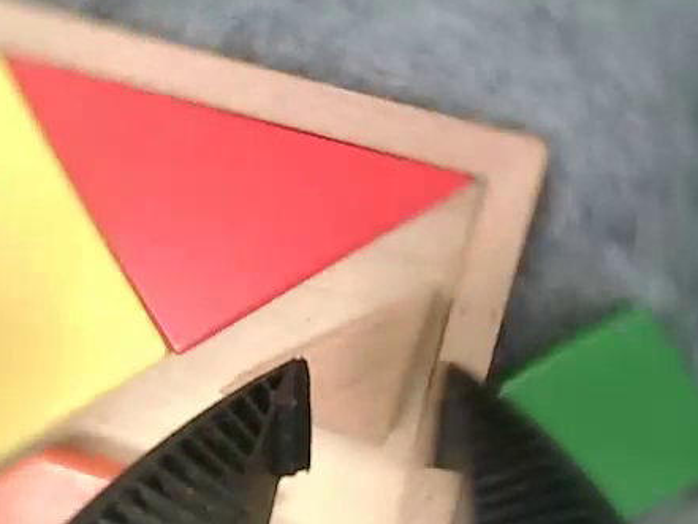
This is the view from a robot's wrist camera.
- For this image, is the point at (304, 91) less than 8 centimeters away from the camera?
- nope
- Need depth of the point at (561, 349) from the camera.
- 14.6 centimeters
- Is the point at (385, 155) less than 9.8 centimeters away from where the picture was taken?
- nope
